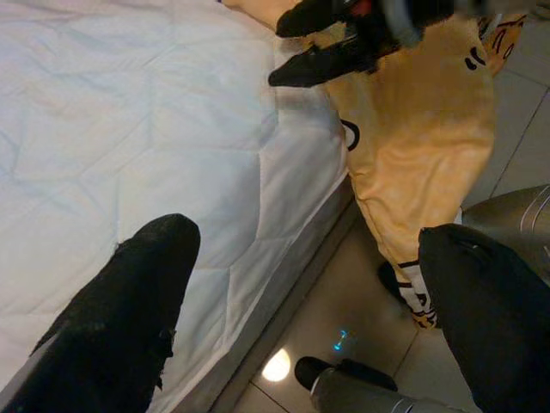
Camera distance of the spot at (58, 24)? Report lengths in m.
Around 0.357 m.

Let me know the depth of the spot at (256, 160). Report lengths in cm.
Around 32.2 cm.

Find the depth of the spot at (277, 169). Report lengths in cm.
Around 33.2 cm.

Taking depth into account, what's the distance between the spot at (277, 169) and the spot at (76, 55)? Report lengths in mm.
Around 228 mm.

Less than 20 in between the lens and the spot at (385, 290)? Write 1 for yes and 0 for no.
0

